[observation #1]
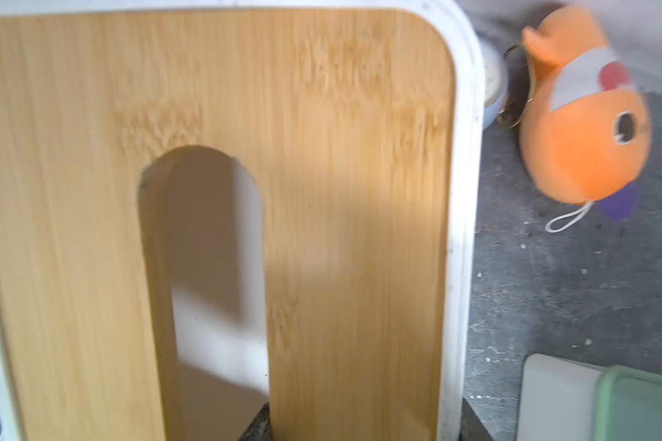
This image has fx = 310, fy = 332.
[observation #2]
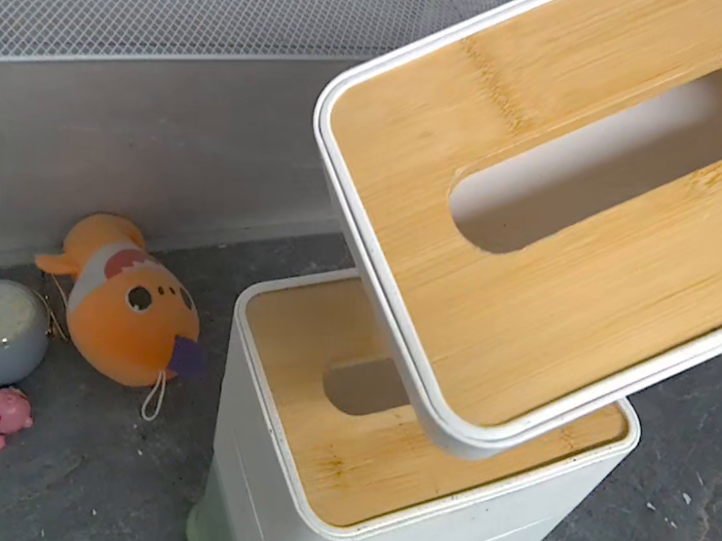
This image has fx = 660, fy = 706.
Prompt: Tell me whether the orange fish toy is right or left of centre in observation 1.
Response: right

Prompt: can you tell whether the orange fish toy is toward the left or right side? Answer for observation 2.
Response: left

